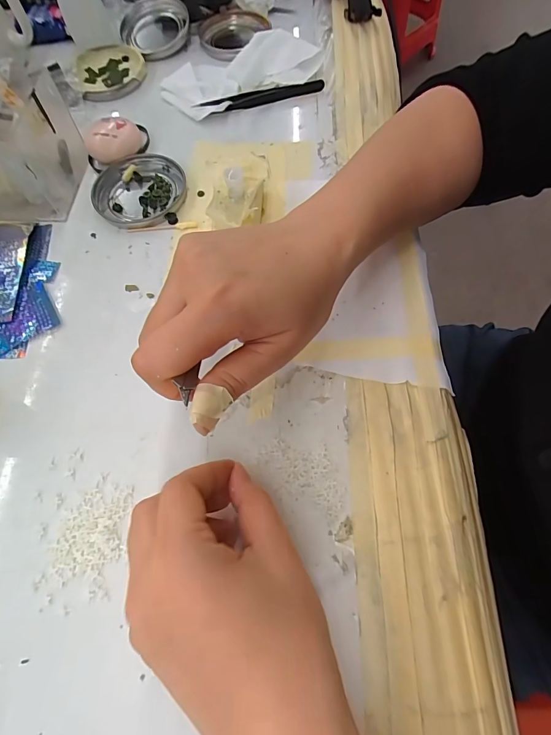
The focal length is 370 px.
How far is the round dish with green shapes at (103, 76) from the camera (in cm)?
38.4
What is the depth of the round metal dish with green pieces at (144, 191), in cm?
31.6
